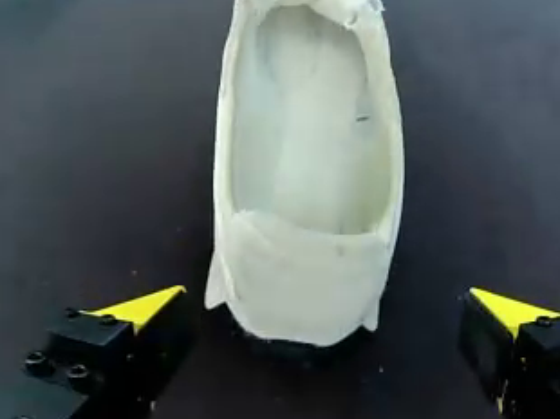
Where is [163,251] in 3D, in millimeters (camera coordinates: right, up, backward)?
(-69, -26, -220)

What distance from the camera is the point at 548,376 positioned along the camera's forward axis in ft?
0.184

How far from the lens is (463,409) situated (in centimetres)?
18.2

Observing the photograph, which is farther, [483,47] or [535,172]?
[483,47]

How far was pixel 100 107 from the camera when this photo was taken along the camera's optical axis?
0.260 m

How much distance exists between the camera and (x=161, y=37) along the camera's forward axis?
0.289 metres

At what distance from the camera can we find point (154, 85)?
268 millimetres

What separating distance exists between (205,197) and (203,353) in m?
0.093

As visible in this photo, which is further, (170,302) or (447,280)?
(447,280)

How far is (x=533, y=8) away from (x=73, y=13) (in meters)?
0.507

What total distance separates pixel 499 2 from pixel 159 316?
429 mm

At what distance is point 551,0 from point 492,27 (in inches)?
5.94

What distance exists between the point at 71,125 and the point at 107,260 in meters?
0.112

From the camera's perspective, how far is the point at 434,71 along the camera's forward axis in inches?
10.85

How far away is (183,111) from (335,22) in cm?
13.3

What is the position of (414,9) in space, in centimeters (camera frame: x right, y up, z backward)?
(12.4, 18.6, -30.7)

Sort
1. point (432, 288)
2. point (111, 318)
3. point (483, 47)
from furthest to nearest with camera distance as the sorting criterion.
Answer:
point (483, 47)
point (432, 288)
point (111, 318)

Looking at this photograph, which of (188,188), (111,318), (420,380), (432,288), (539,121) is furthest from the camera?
(539,121)

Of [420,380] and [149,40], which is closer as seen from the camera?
[420,380]

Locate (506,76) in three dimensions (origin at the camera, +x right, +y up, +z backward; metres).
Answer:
(0.197, 0.111, -0.276)

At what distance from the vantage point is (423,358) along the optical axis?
19.5 centimetres

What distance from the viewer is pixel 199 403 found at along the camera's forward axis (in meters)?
0.187

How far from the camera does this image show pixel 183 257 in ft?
0.718
